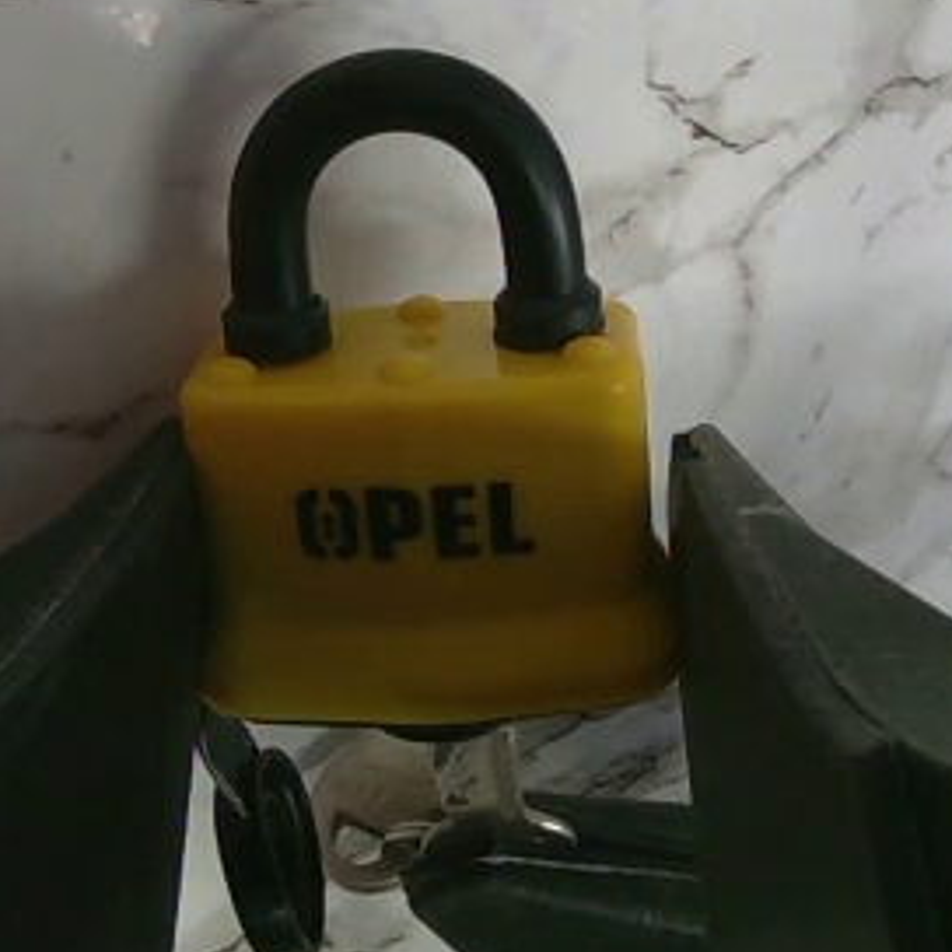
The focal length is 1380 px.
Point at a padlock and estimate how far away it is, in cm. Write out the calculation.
Location: (421, 474)
Edge pixels: (393, 55), (443, 722)
Span in pixels = √((443 - 393)² + (722 - 55)²) = 669 px
Actual span ≈ 6.2 cm
Depth = focal length × actual span / span in pixels = 1380 × 6.2 / 669 = 12.8 cm
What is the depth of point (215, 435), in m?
0.124
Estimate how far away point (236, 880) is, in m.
0.147
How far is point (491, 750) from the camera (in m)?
0.170
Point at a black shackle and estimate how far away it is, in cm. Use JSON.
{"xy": [421, 92], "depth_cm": 12.3}
